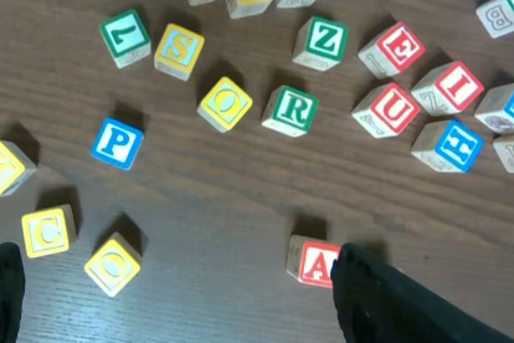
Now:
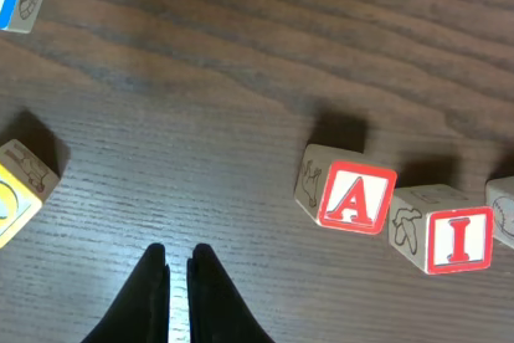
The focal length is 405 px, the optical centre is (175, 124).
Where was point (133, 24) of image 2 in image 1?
[187, 164]
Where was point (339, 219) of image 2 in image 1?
[312, 278]
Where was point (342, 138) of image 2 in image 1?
[312, 231]
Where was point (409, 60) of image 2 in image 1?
[346, 184]
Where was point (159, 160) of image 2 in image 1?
[202, 245]
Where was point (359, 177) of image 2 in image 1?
[321, 251]
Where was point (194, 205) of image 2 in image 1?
[224, 275]
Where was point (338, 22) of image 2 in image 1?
[302, 163]
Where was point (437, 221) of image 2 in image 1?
hidden
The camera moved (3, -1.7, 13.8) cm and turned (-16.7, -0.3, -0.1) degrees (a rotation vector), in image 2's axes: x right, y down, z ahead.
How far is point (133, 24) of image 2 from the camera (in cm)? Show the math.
In image 1: (187, 164)
Lens distortion: small
With the camera's turn undone = (187, 164) rotated by (16.7, 0.3, 0.1) degrees = (189, 45)
Parallax in x = 189 - 133 = 56 px
Pixels from centre = 189 - 175 = 14 px
Depth = (focal length * move right - pixels from centre * move ahead) / parallax = (405 * 3 - 14 * 13.8) / 56 = (1215 - 193.2) / 56 = 1021.8 / 56 = 18.2 cm
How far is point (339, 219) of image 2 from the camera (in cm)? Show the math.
In image 1: (312, 278)
Lens distortion: small
With the camera's turn undone = (312, 278) rotated by (16.7, 0.3, 0.1) degrees = (306, 154)
Parallax in y = 154 - 219 = -65 px
Pixels from centre = 154 - 124 = 30 px
Depth = (focal length * move down - pixels from centre * move ahead) / parallax = (405 * (-1.7) - 30 * 13.8) / (-65) = (-688.5 - 414) / (-65) = -1102.5 / (-65) = 17.0 cm
